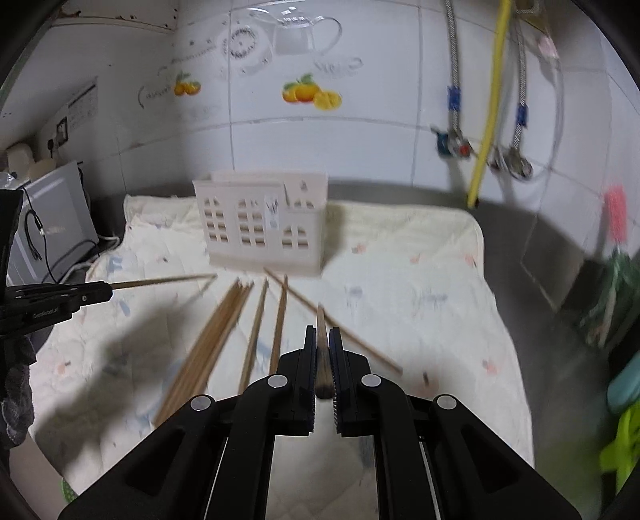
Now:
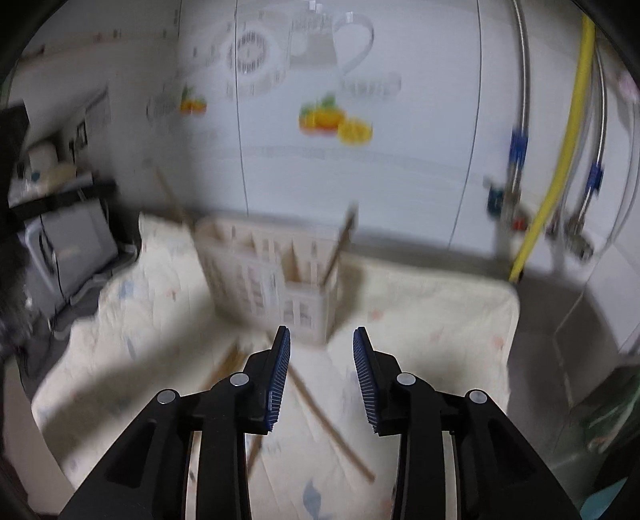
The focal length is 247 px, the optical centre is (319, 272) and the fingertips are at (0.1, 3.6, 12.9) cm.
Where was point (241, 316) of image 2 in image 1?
[240, 258]
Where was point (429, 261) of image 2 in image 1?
[397, 198]
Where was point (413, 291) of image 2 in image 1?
[388, 224]
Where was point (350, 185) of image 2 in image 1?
[325, 141]
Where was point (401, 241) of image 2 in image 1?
[371, 182]
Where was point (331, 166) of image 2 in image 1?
[309, 127]
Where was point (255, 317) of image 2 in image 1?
[254, 254]
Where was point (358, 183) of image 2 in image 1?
[332, 139]
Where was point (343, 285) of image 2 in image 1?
[327, 226]
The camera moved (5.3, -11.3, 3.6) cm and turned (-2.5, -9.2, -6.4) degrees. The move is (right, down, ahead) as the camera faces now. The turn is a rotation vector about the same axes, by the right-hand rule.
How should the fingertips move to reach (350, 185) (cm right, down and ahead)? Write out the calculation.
Same point in image 1: (325, 141)
Lens distortion: too large to triangulate
Estimated depth ≈ 32.7 cm
Right of the camera ≈ 4.4 cm
Down from the camera ≈ -12.1 cm
From the fingertips = (right, down, depth) - fingertips = (4.4, -12.1, 32.7) - (0.1, 3.6, 12.9) = (4.3, -15.7, 19.8) cm
Between the fingers? no
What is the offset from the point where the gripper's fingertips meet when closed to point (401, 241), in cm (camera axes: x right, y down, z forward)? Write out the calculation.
Same point in image 1: (371, 182)
Lens distortion: too large to triangulate
Estimated depth ≈ 33.9 cm
Right of the camera ≈ 11.8 cm
Down from the camera ≈ -4.4 cm
From the fingertips = (right, down, depth) - fingertips = (11.8, -4.4, 33.9) - (0.1, 3.6, 12.9) = (11.7, -8.0, 21.0) cm
Between the fingers? no
